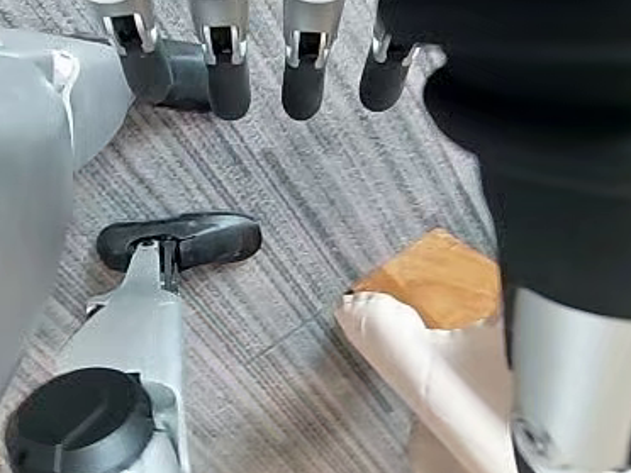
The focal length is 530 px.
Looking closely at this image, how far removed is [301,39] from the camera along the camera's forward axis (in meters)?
0.159

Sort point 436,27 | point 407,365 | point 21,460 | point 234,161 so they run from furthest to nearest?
point 234,161 → point 407,365 → point 21,460 → point 436,27

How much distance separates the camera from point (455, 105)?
0.225 ft

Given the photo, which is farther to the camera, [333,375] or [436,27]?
[333,375]

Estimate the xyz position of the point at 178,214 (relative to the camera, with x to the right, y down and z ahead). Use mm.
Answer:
(-164, -27, 633)

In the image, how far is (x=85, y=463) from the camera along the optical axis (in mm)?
236

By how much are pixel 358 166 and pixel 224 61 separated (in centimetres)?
50.2

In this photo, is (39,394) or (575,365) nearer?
(575,365)

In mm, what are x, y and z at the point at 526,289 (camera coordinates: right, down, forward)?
(31, 8, 78)

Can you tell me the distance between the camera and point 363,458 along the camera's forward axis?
2.779 feet

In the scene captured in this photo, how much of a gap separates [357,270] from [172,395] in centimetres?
43.9

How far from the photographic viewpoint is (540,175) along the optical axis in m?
0.064

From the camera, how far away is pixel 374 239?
706 millimetres

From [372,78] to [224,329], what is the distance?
56.4 cm

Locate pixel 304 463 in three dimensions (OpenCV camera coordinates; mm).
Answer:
(-17, 347, 821)

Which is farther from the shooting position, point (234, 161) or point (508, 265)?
point (234, 161)

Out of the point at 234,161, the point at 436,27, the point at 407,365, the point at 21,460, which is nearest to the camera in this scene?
the point at 436,27

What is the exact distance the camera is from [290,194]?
0.658m

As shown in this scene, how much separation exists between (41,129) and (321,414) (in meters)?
0.624

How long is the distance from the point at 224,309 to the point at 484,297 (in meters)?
0.323

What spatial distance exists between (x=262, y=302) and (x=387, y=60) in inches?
21.83

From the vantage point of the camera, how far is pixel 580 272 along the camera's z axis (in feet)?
0.227

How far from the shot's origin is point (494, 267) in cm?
59.7
